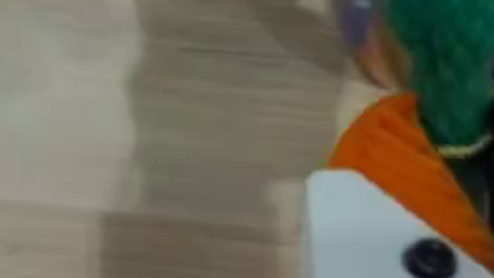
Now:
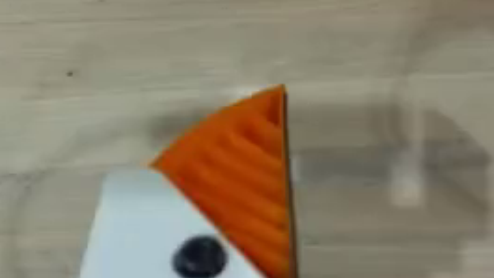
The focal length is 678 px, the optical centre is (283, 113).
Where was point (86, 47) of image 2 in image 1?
out of view
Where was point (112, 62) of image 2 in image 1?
out of view
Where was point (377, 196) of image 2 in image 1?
out of view
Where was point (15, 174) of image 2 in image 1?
out of view
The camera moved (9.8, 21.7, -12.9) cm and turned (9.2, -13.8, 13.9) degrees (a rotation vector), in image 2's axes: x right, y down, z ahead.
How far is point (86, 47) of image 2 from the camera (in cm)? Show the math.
Same point in image 1: out of view, so can't triangulate
Estimated depth: about 45.8 cm
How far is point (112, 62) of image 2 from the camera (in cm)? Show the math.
Same point in image 1: out of view, so can't triangulate
Estimated depth: about 45.9 cm
